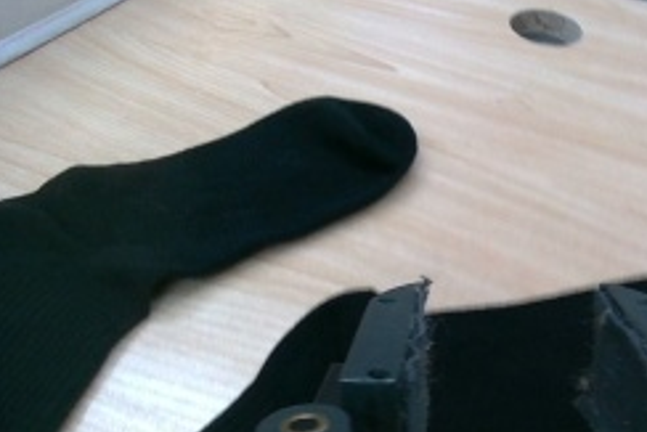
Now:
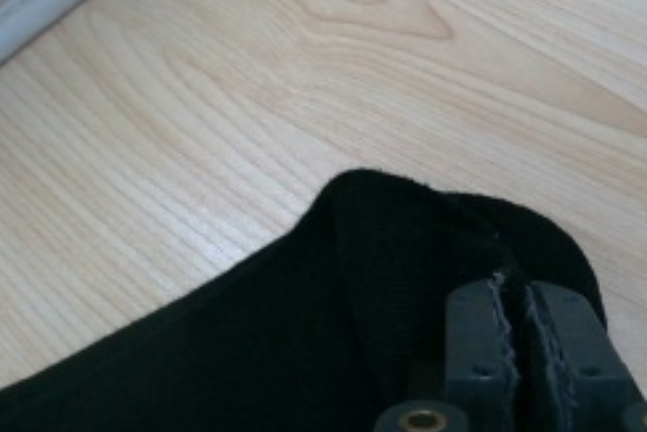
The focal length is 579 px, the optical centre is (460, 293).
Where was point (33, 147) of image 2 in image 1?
[75, 72]
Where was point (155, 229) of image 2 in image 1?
[151, 98]
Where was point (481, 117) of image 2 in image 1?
[304, 62]
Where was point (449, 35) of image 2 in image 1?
[287, 36]
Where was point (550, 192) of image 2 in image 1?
[336, 83]
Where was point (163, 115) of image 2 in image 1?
[145, 61]
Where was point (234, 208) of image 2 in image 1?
[190, 91]
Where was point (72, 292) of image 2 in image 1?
[112, 119]
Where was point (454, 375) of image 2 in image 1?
on the gripper
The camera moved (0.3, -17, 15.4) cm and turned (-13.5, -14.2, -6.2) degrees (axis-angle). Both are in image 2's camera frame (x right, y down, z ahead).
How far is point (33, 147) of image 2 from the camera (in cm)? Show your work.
Same point in image 1: (75, 72)
Lens distortion: small
With the camera's turn undone = (75, 72) rotated by (13.5, 14.2, 6.2) degrees = (254, -98)
Shift in y = -98 − 147 = -245 px
Pixels from centre = -98 − 293 = -391 px
Depth = (focal length × move down − pixels from centre × move ahead) ÷ shift = (579 × (-17) − (-391) × 15.4) ÷ (-245) = (-9843 − (-6021.4)) ÷ (-245) = -3821.6 ÷ (-245) = 15.6 cm
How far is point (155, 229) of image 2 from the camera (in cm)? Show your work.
Same point in image 1: (151, 98)
Lens distortion: small
With the camera's turn undone = (151, 98) rotated by (13.5, 14.2, 6.2) degrees = (323, -69)
Shift in y = -69 − 229 = -298 px
Pixels from centre = -69 − 293 = -362 px
Depth = (focal length × move down − pixels from centre × move ahead) ÷ shift = (579 × (-17) − (-362) × 15.4) ÷ (-298) = (-9843 − (-5574.8)) ÷ (-298) = -4268.2 ÷ (-298) = 14.3 cm
